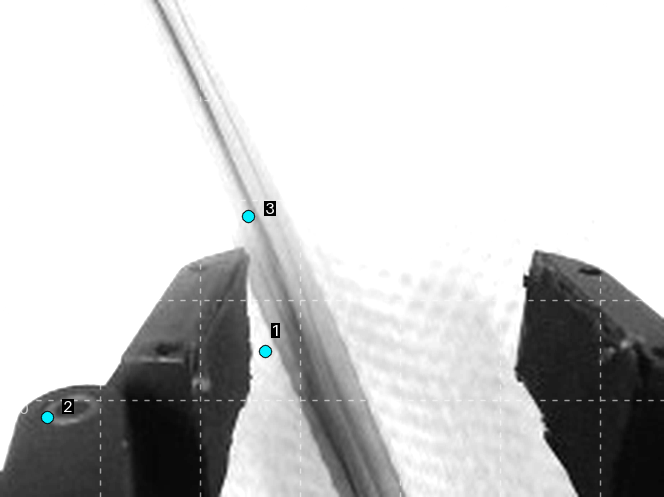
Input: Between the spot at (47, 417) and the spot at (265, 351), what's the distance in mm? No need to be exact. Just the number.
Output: 61
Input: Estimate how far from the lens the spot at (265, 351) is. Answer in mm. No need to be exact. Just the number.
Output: 123
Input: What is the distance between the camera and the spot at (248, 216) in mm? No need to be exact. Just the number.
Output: 141
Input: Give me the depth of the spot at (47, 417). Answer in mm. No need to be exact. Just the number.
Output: 65
